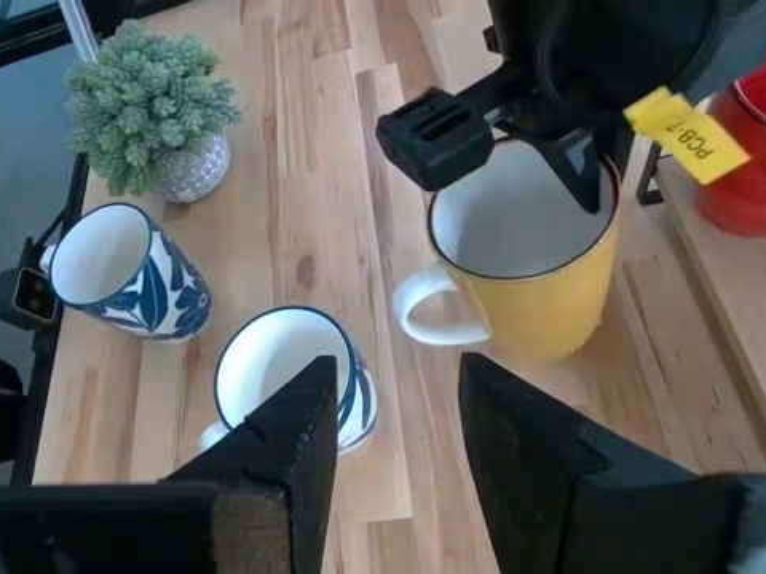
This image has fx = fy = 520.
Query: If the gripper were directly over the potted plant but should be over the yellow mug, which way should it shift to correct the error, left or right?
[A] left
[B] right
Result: [B] right
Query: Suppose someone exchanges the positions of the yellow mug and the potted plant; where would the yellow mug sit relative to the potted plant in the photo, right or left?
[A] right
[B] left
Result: [B] left
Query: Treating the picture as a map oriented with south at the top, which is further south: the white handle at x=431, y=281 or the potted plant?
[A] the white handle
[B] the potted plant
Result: [B] the potted plant
